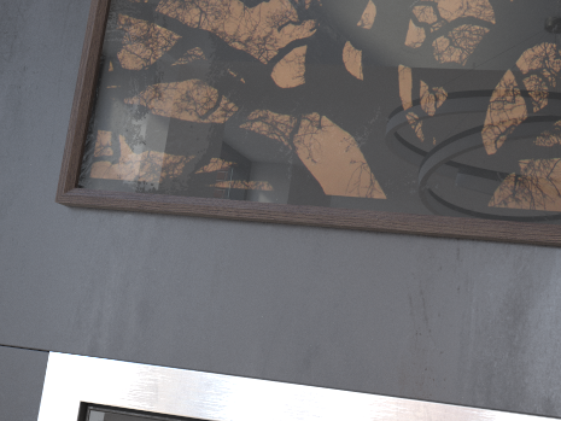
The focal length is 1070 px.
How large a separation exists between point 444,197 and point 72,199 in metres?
0.60

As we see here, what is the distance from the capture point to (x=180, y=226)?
168 centimetres

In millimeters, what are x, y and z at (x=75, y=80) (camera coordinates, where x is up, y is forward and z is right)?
(216, 1807, -339)

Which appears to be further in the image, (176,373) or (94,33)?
(94,33)

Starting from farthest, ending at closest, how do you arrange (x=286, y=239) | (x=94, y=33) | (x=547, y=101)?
(x=94, y=33) → (x=286, y=239) → (x=547, y=101)

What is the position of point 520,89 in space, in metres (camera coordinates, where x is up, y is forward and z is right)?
(0.17, 1.52, 0.34)

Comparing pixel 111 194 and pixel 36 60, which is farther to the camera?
pixel 36 60

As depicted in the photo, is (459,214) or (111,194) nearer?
(459,214)

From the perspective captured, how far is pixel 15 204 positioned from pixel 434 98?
0.72 meters

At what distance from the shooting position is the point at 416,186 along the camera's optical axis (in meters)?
1.54

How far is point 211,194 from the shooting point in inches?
65.1

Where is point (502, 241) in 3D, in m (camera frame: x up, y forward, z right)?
(-0.04, 1.50, 0.31)

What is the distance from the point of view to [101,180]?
1.73 metres

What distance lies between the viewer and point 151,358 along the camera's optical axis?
1649 millimetres

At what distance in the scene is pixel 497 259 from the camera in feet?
4.90

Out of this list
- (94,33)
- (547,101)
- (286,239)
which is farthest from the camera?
(94,33)

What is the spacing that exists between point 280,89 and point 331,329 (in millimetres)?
379

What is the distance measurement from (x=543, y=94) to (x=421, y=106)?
177 mm

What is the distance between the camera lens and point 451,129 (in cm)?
154

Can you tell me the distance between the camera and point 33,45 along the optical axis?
1.85m

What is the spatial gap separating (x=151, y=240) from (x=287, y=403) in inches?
13.6

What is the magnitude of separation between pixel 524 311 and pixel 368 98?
15.5 inches

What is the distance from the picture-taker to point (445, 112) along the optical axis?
155 cm
